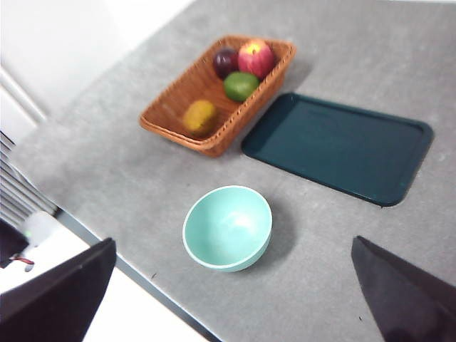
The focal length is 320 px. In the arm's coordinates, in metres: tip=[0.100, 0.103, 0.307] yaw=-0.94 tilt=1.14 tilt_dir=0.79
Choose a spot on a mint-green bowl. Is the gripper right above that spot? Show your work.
Mint-green bowl: pixel (228, 228)
Where the gripper would land: below the picture
Gap right in the picture ≈ -0.095 m
Gap up in the picture ≈ 0.187 m
Picture right, in the arm's axes = (cos(yaw), sin(yaw)) = (cos(-0.94), sin(-0.94)) = (0.590, -0.808)
Picture up, in the arm's axes = (-sin(yaw), cos(yaw)) = (0.808, 0.590)
Move = gap right × picture right + gap up × picture up = -0.095 × (0.590, -0.808) + 0.187 × (0.808, 0.590) = (0.095, 0.187) m
New position = tip + move = (0.100, 0.103) + (0.095, 0.187) = (0.195, 0.290) m
Distance to move = √(0.095² + 0.187²) = 0.210 m
Lined up (within 0.02 m)? 0.210 ≥ 0.02, so no
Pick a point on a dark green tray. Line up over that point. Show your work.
Dark green tray: pixel (338, 146)
Where the gripper would land: below the picture
Gap right in the picture ≈ 0.084 m
Gap up in the picture ≈ 0.314 m
Picture right, in the arm's axes = (cos(yaw), sin(yaw)) = (cos(-0.94), sin(-0.94)) = (0.590, -0.808)
Picture up, in the arm's axes = (-sin(yaw), cos(yaw)) = (0.808, 0.590)
Move = gap right × picture right + gap up × picture up = 0.084 × (0.590, -0.808) + 0.314 × (0.808, 0.590) = (0.303, 0.117) m
New position = tip + move = (0.100, 0.103) + (0.303, 0.117) = (0.403, 0.220) m
Distance to move = √(0.303² + 0.117²) = 0.325 m
Lined up to begin with (within 0.02 m)? 0.325 ≥ 0.02, so no
